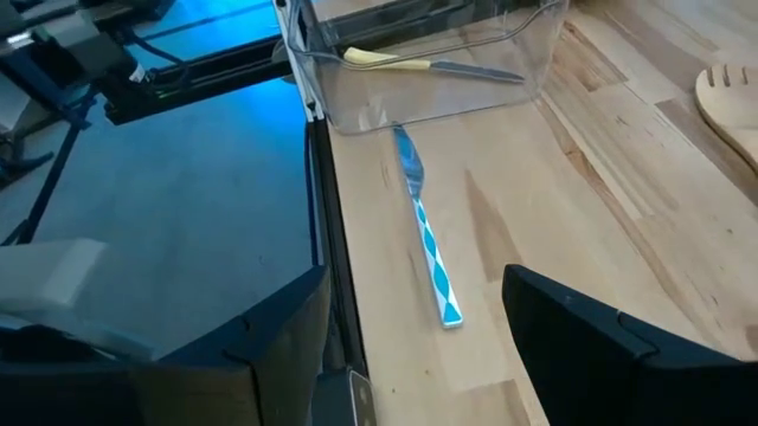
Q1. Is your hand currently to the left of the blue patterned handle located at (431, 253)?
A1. yep

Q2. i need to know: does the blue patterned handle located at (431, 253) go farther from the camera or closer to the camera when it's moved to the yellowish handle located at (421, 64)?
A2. farther

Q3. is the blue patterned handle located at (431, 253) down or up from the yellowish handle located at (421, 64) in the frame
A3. down

